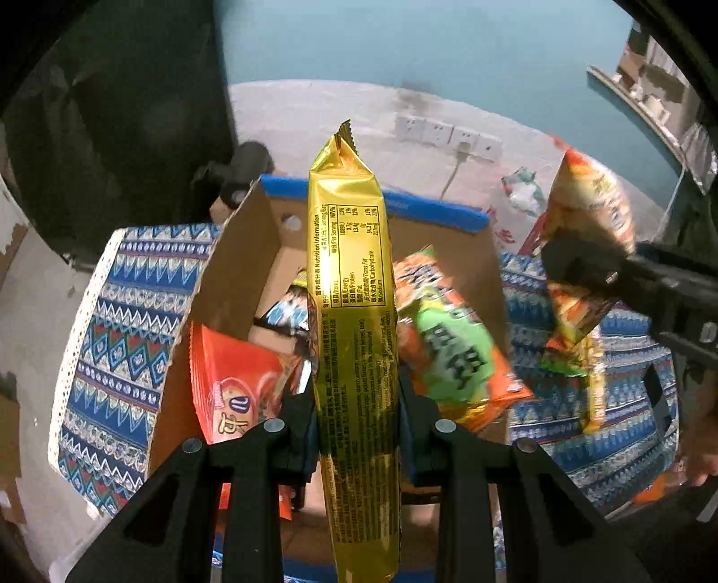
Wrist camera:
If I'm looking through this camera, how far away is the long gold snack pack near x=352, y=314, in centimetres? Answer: 9.2 centimeters
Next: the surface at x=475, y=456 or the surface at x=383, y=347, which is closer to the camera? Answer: the surface at x=475, y=456
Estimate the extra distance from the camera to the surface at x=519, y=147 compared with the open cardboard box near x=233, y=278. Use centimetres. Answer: 43.4 centimeters
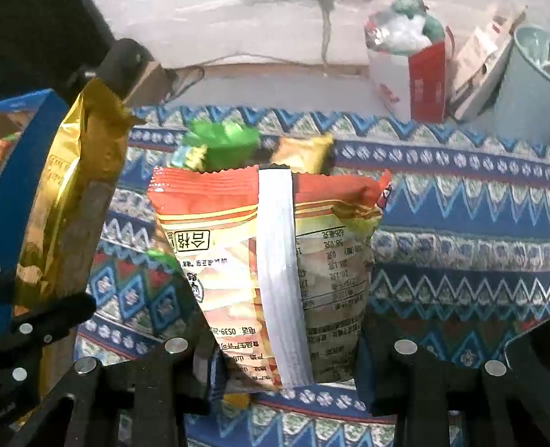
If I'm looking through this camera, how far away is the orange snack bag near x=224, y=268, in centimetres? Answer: 8.1 centimeters
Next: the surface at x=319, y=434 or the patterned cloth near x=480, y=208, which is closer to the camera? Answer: the surface at x=319, y=434
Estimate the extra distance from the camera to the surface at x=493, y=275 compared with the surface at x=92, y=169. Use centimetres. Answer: 7.5 centimeters
